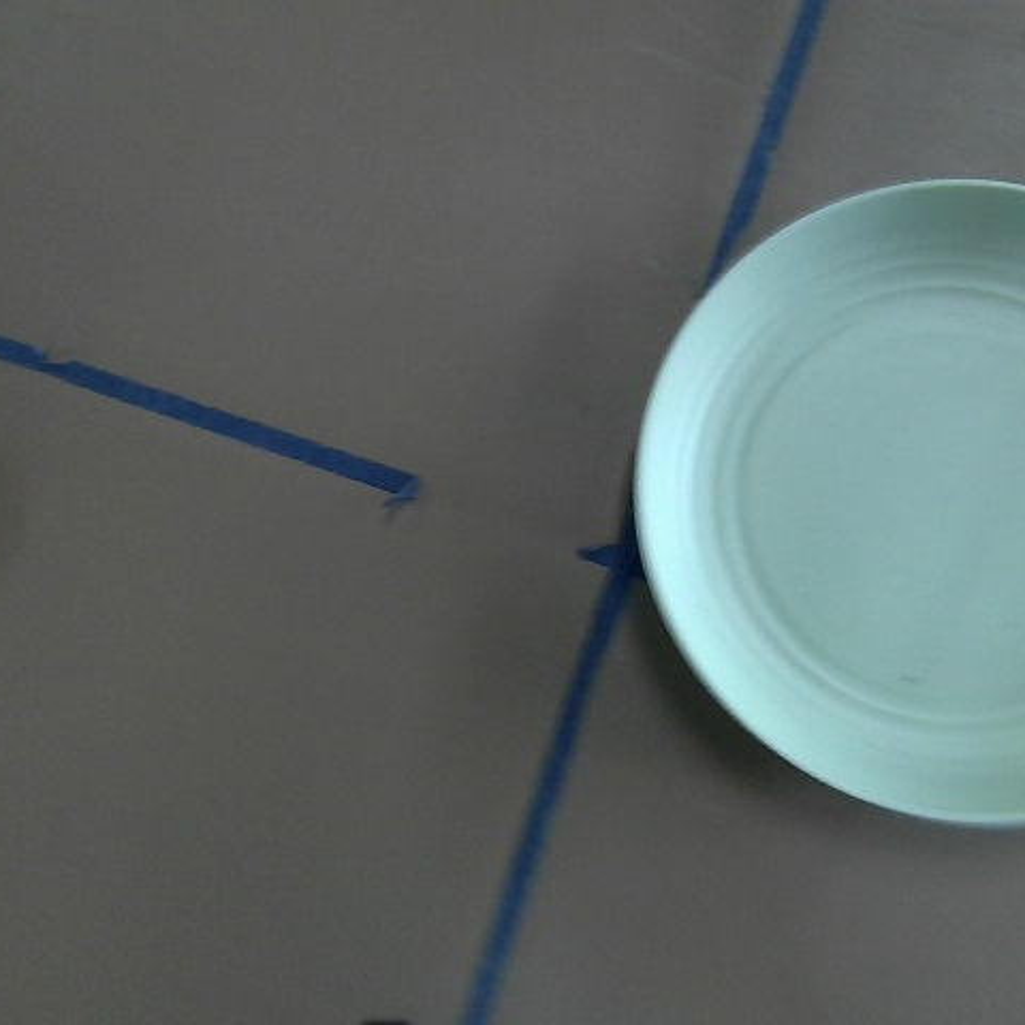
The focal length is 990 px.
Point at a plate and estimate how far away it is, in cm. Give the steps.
Pixel: (968, 490)
Edge pixels: (970, 182), (970, 821)
Span in the image = 821 − 182 = 639 px
Actual span ≈ 22.7 cm
Depth = focal length × actual span ÷ span in the image = 990 × 22.7 ÷ 639 = 35.2 cm
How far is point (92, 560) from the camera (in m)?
0.424
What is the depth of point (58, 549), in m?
0.426
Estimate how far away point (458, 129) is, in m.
0.423
